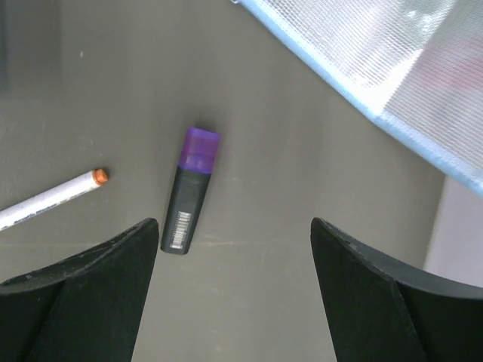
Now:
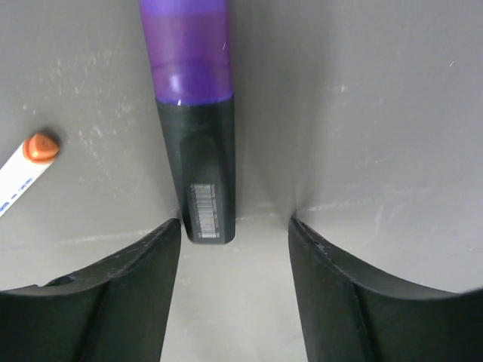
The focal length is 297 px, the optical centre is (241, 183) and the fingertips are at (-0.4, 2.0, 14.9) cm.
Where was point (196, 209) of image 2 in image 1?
[176, 227]
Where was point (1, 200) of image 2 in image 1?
[52, 202]
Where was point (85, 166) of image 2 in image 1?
[114, 194]
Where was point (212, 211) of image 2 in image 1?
[184, 230]
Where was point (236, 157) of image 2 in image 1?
[203, 204]
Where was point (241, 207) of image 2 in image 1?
[194, 236]
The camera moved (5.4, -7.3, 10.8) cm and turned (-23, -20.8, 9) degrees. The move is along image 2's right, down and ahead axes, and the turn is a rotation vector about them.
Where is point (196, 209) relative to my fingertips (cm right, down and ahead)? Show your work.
Same point in image 1: (176, 227)
Lens distortion: small
Without the rotation = (176, 227) rotated by (23, 20.8, -9) degrees = (284, 106)
Parallax in y = 106 - 209 = -103 px
Pixels from centre = 106 - 183 = -77 px
Depth = (focal length * move down - pixels from centre * move ahead) / parallax = (297 * (-7.3) - (-77) * 10.8) / (-103) = (-2168.1 - (-831.6)) / (-103) = -1336.5 / (-103) = 13.0 cm
Right of the camera = (x - centre x) * depth / focal length = (196 - 241) * 13.0 / 297 = -2.0 cm
Down from the camera = (y - centre y) * depth / focal length = (209 - 183) * 13.0 / 297 = 1.1 cm
From the fingertips = (right, down, depth) - fingertips = (-2.0, 1.1, 13.0) - (-0.4, 2.0, 14.9) = (-1.6, -0.9, -1.9) cm
Between the fingers? no
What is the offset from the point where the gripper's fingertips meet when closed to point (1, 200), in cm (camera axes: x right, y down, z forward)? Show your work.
Same point in image 1: (52, 202)
Lens distortion: small
Without the rotation = (52, 202) rotated by (23, 20.8, -9) degrees = (172, 103)
Parallax in x = 172 - 1 = 171 px
Pixels from centre = 172 - 241 = -69 px
Depth = (focal length * move right - pixels from centre * move ahead) / parallax = (297 * 5.4 - (-69) * 10.8) / 171 = (1603.8 - (-745.2)) / 171 = 2349 / 171 = 13.7 cm
Right of the camera = (x - centre x) * depth / focal length = (1 - 241) * 13.7 / 297 = -11.1 cm
Down from the camera = (y - centre y) * depth / focal length = (200 - 183) * 13.7 / 297 = 0.8 cm
From the fingertips = (right, down, depth) - fingertips = (-11.1, 0.8, 13.7) - (-0.4, 2.0, 14.9) = (-10.7, -1.2, -1.2) cm
Between the fingers? no
